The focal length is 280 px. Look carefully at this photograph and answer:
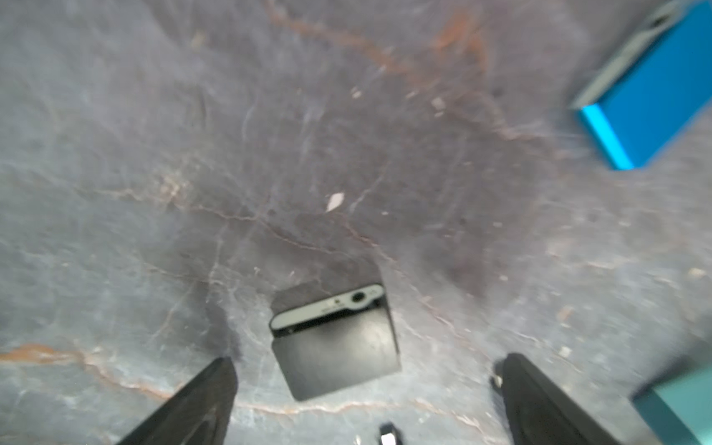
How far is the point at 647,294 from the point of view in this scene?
12.1cm

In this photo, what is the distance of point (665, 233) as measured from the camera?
11.1 cm

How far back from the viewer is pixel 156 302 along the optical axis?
0.09m

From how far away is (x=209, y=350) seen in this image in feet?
0.32

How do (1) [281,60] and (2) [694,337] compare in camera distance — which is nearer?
(1) [281,60]

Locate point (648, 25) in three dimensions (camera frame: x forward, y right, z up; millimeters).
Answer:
(81, 90, 56)

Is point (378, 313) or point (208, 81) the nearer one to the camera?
point (208, 81)

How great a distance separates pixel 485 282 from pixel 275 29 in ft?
0.34

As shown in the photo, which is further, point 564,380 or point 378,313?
point 564,380

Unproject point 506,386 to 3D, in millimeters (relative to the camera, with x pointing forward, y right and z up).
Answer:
(89, 48, -49)

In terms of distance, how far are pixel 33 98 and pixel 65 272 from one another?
0.146 feet

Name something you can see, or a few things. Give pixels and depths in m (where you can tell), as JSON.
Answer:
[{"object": "blue player", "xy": [662, 87], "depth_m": 0.079}, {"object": "table", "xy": [134, 190], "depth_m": 0.079}, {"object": "small cable plug", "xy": [388, 441]}]

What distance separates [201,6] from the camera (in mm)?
67

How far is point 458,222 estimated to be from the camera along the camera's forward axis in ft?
0.31

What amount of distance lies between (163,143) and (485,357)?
0.14m

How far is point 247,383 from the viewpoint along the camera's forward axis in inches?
4.13

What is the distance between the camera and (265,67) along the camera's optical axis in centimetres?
7.3

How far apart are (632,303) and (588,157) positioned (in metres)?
0.07
